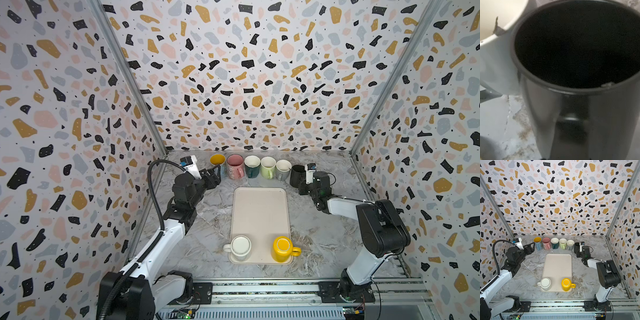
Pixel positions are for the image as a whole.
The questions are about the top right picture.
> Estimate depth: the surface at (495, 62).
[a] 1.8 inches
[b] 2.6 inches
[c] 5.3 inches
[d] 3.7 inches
[c]
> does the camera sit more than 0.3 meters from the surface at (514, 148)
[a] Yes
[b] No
[b]
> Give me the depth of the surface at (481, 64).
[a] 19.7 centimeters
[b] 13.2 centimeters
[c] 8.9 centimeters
[b]
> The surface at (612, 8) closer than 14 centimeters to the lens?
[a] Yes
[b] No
[a]
